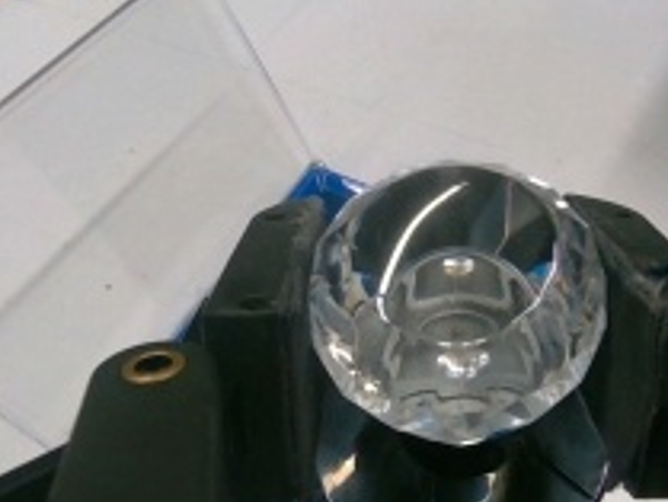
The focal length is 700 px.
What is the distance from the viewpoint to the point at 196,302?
0.841 ft

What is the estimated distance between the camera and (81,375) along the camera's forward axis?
244mm

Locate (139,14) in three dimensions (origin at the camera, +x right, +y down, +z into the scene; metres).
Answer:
(-0.056, -0.069, 0.215)

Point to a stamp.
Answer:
(458, 314)

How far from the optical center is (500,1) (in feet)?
1.165

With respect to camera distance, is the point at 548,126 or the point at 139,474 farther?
the point at 548,126

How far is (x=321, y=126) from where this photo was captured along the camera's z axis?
0.311 m

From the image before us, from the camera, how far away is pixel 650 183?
26.8 centimetres

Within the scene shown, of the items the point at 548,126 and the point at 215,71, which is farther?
the point at 548,126

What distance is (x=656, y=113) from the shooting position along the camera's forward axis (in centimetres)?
29.3

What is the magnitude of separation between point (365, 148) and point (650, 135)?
121 mm

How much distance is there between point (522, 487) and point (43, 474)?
0.066 metres

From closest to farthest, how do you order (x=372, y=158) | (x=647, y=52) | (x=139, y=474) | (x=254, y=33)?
(x=139, y=474), (x=372, y=158), (x=647, y=52), (x=254, y=33)

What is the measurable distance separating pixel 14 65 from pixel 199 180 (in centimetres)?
13.2

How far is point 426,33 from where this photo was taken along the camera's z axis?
0.345 m

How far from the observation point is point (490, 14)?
1.147ft

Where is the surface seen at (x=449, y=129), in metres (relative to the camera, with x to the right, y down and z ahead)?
(0.050, -0.052, 0.300)

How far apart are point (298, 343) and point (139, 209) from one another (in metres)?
0.219
